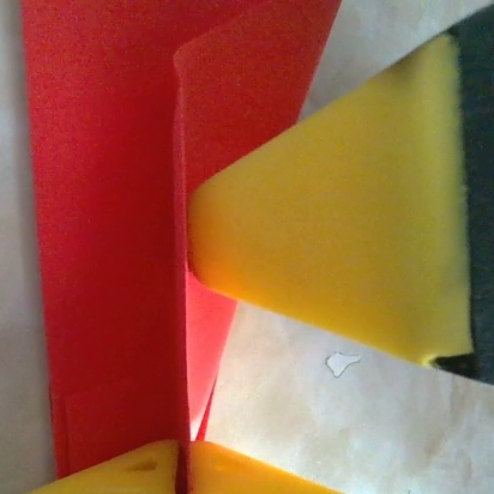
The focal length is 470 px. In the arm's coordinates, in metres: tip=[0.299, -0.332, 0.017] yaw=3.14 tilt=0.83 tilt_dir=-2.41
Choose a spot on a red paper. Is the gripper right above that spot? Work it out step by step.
Red paper: at (152, 95)
Spot straight below the gripper: (170, 458)
Error right in the picture ≈ -0.009 m
Error up in the picture ≈ 0.072 m
Picture right, in the arm's axes = (cos(yaw), sin(yaw)) = (cos(3.14), sin(3.14)) = (-1.000, 0.002)
Picture up, in the arm's axes = (-sin(yaw), cos(yaw)) = (-0.002, -1.000)
Move = error right × picture right + error up × picture up = -0.009 × (-1.000, 0.002) + 0.072 × (-0.002, -1.000) = (0.009, -0.072) m
Goal = tip + move = (0.299, -0.332) + (0.009, -0.072) = (0.308, -0.404) m
Length of the move = √(0.009² + (-0.072)²) = 0.073 m
Lined up (within 0.02 m)? 0.073 ≥ 0.02, so no
